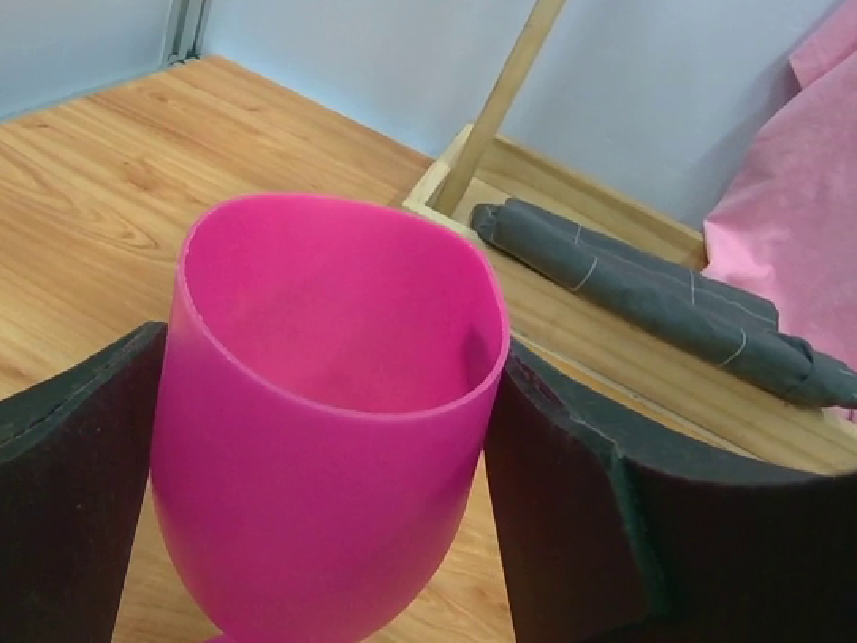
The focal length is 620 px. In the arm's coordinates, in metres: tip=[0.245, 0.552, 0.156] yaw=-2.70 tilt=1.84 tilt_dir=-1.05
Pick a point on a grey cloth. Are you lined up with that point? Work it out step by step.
Grey cloth: at (723, 325)
Where the gripper would land, going straight down: (212, 619)
Gap right in the image ≈ 0.269 m
Gap up in the image ≈ 0.175 m
Image right, in the arm's axes = (cos(yaw), sin(yaw)) = (cos(-2.70), sin(-2.70)) = (-0.904, -0.427)
Image up, in the arm's axes = (-sin(yaw), cos(yaw)) = (0.427, -0.904)
Move = gap right × image right + gap up × image up = 0.269 × (-0.904, -0.427) + 0.175 × (0.427, -0.904) = (-0.168, -0.273) m
New position = tip + move = (0.245, 0.552) + (-0.168, -0.273) = (0.077, 0.279) m
Distance to move = √((-0.168)² + (-0.273)²) = 0.321 m
Lined up (within 0.02 m)? 0.321 ≥ 0.02, so no
